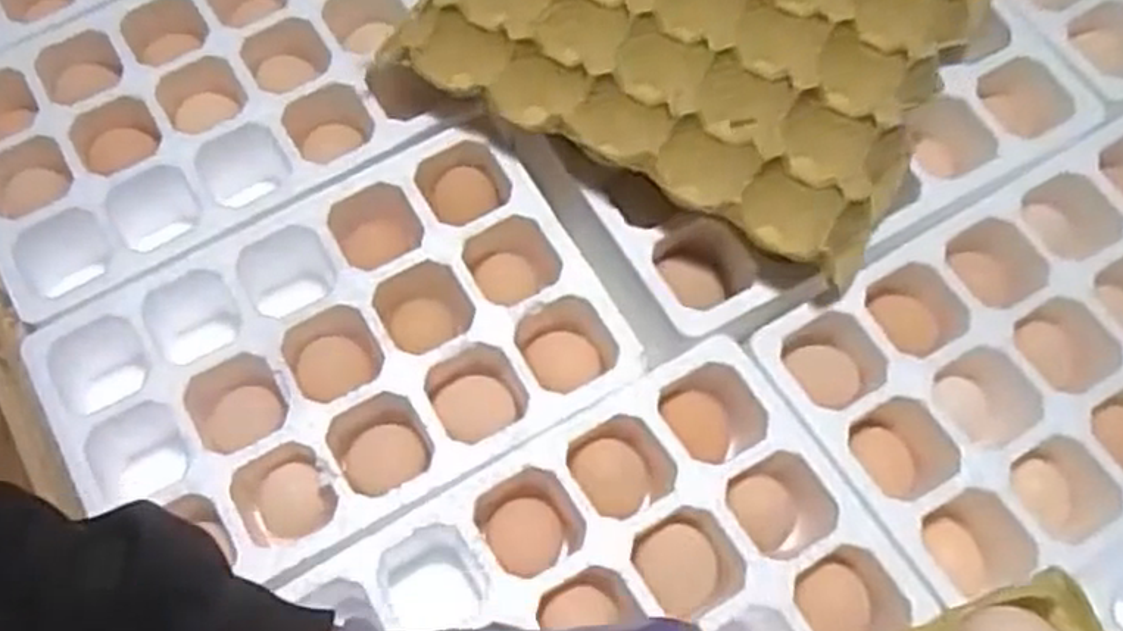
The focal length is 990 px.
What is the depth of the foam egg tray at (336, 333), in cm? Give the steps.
Edges: (93, 501), (578, 250)
Physical size: about 30.6 cm
Apparent size = sqrt((578 - 93)^2 + (501 - 250)^2) = 546 px
Depth = focal length * physical size / apparent size = 990 * 30.6 / 546 = 55.5 cm
